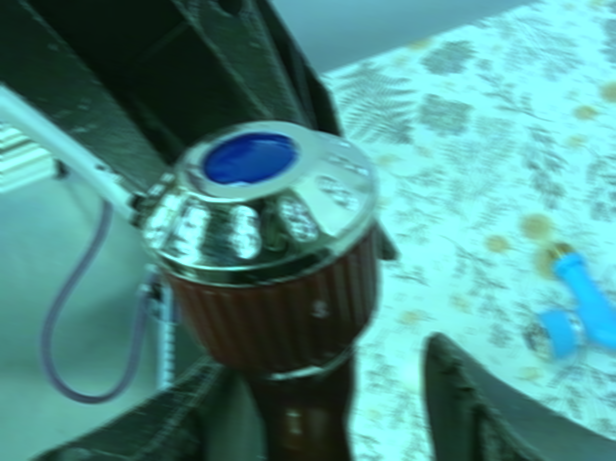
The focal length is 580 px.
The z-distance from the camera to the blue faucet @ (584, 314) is forty-three centimetres.
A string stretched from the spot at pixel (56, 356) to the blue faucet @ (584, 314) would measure fifty-four centimetres.
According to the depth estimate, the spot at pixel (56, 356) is sixty-four centimetres from the camera.
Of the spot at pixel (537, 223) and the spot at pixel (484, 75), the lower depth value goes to the spot at pixel (537, 223).
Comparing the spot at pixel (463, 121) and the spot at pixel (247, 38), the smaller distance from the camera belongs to the spot at pixel (247, 38).
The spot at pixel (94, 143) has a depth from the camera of sixteen centimetres.
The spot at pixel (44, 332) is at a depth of sixty-four centimetres.
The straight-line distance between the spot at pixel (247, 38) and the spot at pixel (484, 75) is fifty-five centimetres.
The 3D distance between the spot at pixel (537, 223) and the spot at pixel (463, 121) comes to sixteen centimetres.
